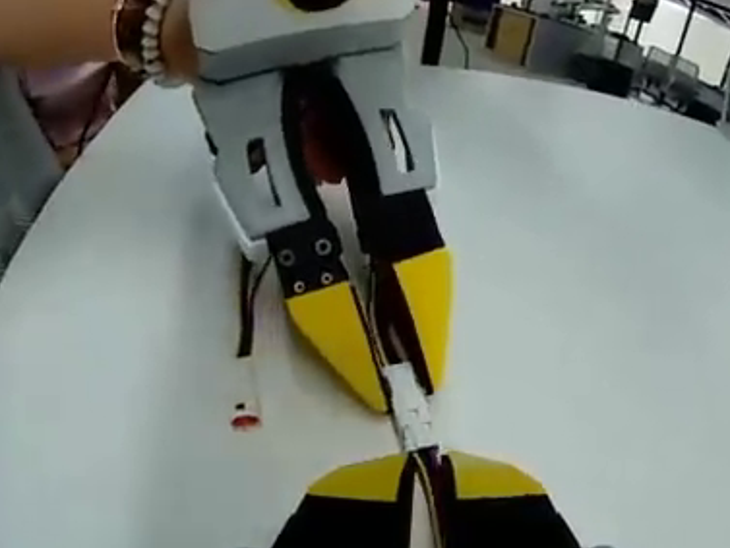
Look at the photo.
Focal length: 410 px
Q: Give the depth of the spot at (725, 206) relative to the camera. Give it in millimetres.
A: About 320 millimetres from the camera.
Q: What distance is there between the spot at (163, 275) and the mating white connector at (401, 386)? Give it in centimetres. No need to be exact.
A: That's roughly 13 centimetres.
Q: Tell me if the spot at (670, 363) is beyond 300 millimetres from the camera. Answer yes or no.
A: No.
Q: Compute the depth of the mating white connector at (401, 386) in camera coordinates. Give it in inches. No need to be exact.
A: Its depth is about 5 inches.
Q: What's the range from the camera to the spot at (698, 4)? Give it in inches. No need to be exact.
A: I'd estimate 117 inches.
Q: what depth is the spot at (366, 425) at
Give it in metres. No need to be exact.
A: The spot at (366, 425) sits about 0.14 metres away.
